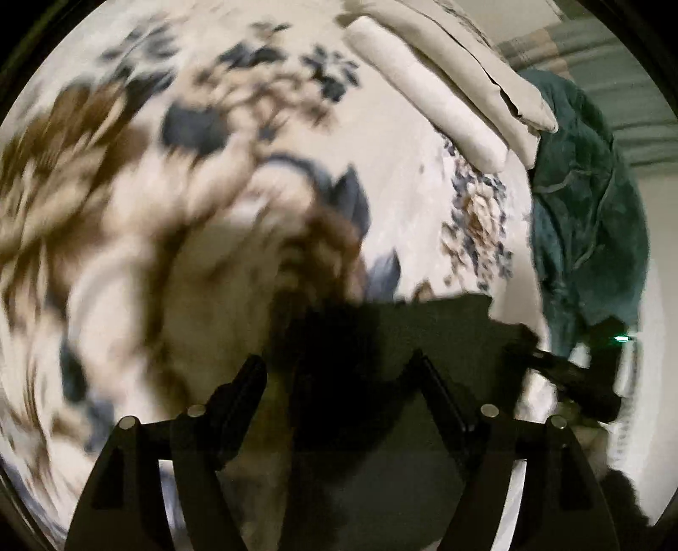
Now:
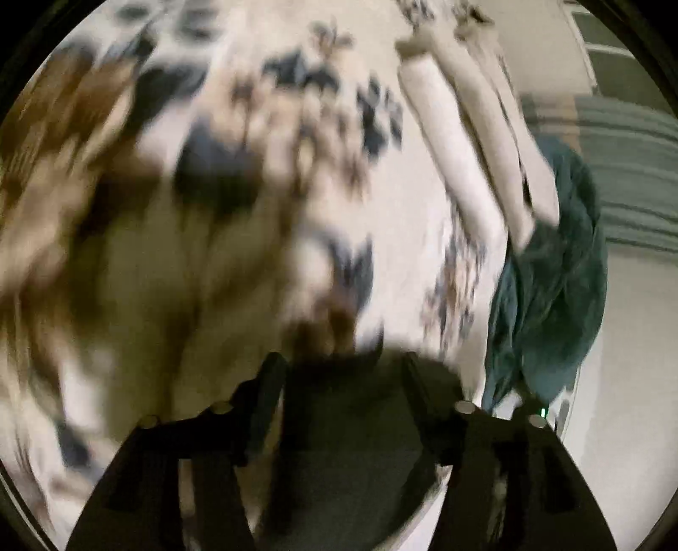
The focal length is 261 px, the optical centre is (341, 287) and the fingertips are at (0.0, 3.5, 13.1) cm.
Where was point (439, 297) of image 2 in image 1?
[460, 230]
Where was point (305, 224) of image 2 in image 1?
[276, 154]
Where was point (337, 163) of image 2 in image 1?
[297, 108]
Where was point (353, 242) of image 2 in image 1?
[332, 166]
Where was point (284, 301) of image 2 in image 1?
[267, 219]
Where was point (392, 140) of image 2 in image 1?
[351, 86]
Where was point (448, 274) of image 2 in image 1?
[464, 206]
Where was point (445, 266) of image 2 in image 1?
[458, 197]
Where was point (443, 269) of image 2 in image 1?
[456, 200]
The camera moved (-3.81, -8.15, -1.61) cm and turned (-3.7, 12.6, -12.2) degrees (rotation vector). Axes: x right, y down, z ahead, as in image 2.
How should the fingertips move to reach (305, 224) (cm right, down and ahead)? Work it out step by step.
Same point in image 1: (276, 154)
Lens distortion: too large to triangulate
Estimated depth ≈ 17.2 cm
Right of the camera ≈ -2.4 cm
Down from the camera ≈ -4.3 cm
From the fingertips = (right, down, depth) - fingertips = (-2.4, -4.3, 17.2) - (0.0, 3.5, 13.1) = (-2.4, -7.8, 4.1) cm
Between the fingers? no
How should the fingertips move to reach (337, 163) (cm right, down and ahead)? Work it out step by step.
Same point in image 1: (297, 108)
Lens distortion: too large to triangulate
Estimated depth ≈ 18.3 cm
Right of the camera ≈ -0.4 cm
Down from the camera ≈ -9.5 cm
From the fingertips = (right, down, depth) - fingertips = (-0.4, -9.5, 18.3) - (0.0, 3.5, 13.1) = (-0.4, -13.0, 5.2) cm
Between the fingers? no
